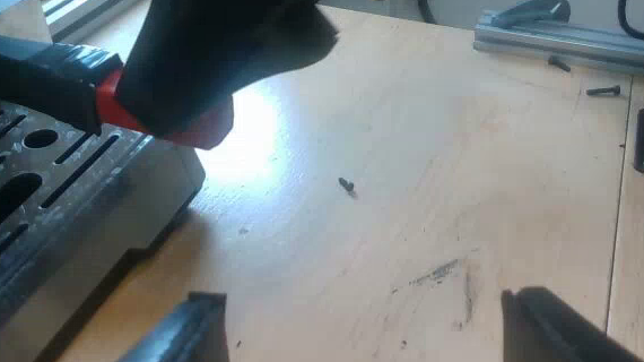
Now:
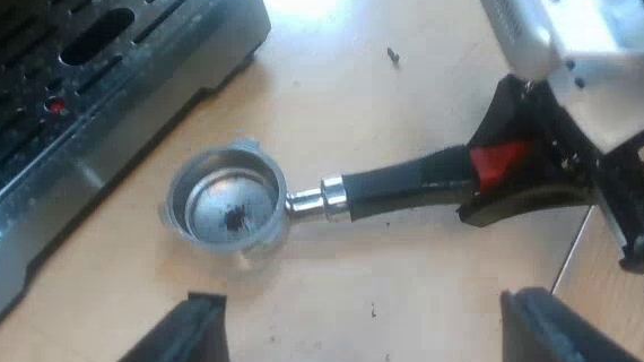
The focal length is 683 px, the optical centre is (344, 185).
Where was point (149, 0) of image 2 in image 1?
[59, 161]
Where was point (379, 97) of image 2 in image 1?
[339, 229]
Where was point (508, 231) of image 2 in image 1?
hidden
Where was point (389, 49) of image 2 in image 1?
[340, 179]
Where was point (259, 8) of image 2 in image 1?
[189, 155]
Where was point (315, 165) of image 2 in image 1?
[279, 316]
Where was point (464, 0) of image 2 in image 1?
[410, 121]
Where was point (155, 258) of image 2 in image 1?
out of view
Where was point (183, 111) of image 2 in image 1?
[112, 282]
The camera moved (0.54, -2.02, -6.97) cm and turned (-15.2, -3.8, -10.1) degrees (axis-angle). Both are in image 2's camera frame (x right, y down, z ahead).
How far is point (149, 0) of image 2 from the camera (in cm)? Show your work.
In image 1: (59, 161)
Lens distortion: small
With the camera's turn undone = (59, 161) rotated by (15.2, 3.8, 10.1) degrees = (122, -71)
Shift in y = -71 - 0 = -71 px
Pixels from centre = -71 - 185 = -256 px
Depth = (focal length * move down - pixels from centre * move ahead) / shift = (683 * (-2.02) - (-256) * (-6.97)) / (-71) = (-1379.66 - 1784.32) / (-71) = -3163.98 / (-71) = 44.6 cm
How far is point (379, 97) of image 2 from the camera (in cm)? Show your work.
In image 1: (339, 229)
Lens distortion: small
With the camera's turn undone = (339, 229) rotated by (15.2, 3.8, 10.1) degrees = (393, 49)
Shift in y = 49 - 97 = -48 px
Pixels from centre = 49 - 185 = -136 px
Depth = (focal length * move down - pixels from centre * move ahead) / shift = (683 * (-2.02) - (-136) * (-6.97)) / (-48) = (-1379.66 - 947.92) / (-48) = -2327.58 / (-48) = 48.5 cm
